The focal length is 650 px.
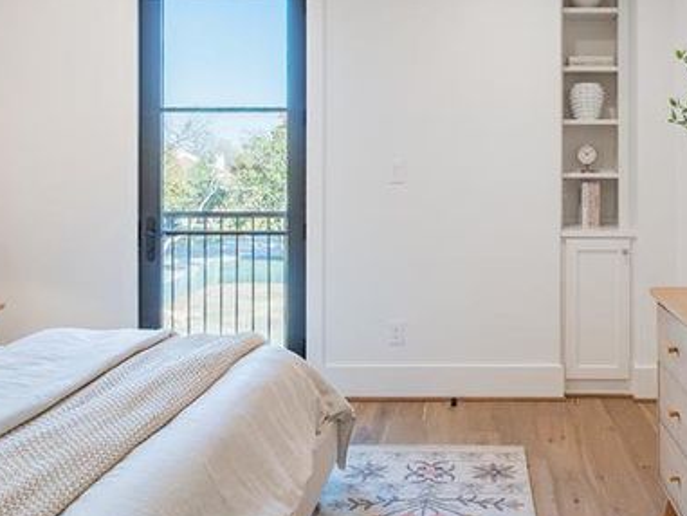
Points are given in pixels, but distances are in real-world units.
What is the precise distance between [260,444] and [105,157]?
95.9 inches

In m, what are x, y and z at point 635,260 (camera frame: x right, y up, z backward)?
(1.62, -0.02, -3.35)

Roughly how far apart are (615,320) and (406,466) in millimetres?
1434

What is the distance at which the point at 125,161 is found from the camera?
12.5 feet

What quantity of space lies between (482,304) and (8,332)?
2612mm

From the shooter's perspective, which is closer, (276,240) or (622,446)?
(622,446)

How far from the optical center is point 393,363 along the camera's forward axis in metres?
3.65

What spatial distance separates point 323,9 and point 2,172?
1.97 meters

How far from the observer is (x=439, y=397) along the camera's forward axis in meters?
3.62

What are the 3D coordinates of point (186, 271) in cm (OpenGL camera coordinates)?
(-83, -5, -395)

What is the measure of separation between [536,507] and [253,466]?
1.20 metres

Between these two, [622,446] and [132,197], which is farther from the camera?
[132,197]

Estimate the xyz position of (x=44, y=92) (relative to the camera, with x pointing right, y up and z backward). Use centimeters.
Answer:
(-157, 93, -386)

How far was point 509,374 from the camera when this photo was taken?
3530mm

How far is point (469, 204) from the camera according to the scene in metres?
3.47

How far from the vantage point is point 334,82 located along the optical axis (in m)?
3.52

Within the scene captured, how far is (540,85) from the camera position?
10.9 ft

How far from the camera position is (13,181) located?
3.96 metres

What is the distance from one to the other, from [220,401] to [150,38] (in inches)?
98.5

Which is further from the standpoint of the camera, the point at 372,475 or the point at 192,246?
the point at 192,246

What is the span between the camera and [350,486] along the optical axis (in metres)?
2.74
